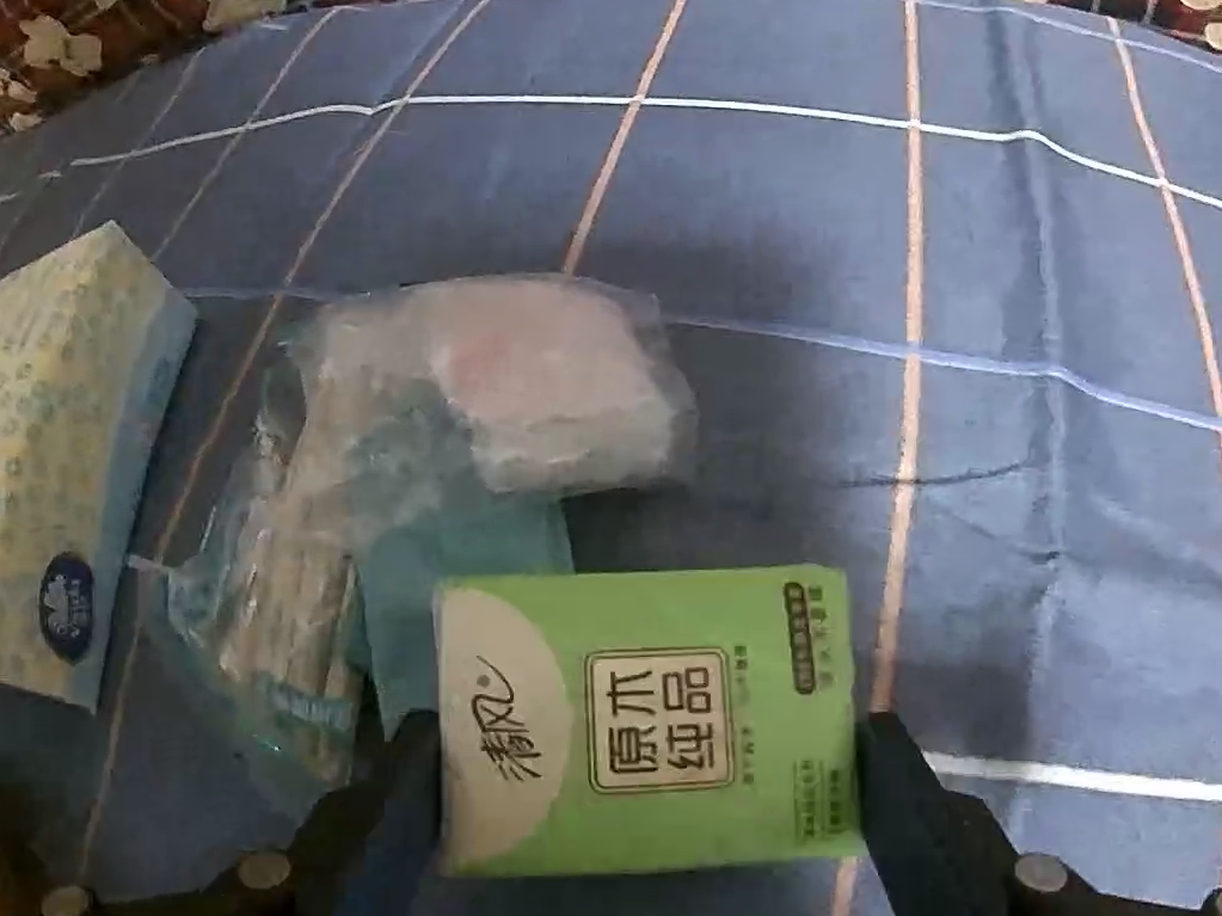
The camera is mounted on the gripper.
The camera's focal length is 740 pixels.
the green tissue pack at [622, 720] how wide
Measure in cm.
6 cm
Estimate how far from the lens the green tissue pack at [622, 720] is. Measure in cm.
11 cm
